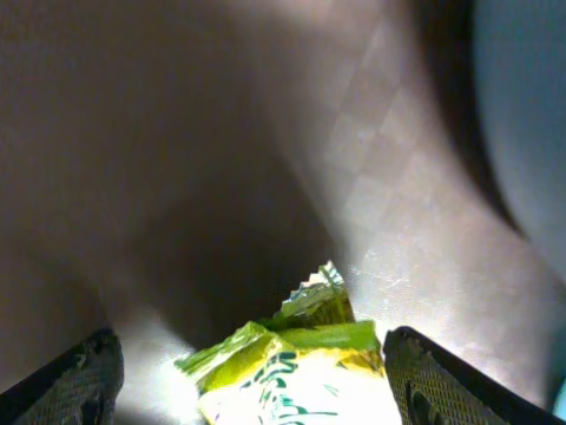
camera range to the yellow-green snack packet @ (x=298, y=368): 9.2 cm
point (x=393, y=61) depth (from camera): 10.1 cm
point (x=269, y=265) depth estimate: 10.3 cm
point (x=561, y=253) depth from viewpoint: 9.2 cm
